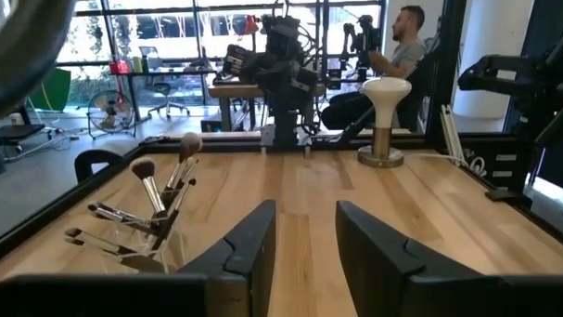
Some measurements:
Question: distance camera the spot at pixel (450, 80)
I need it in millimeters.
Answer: Depth: 668 mm.

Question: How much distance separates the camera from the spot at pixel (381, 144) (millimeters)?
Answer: I'd estimate 640 mm.

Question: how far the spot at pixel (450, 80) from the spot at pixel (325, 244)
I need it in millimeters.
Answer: ~508 mm

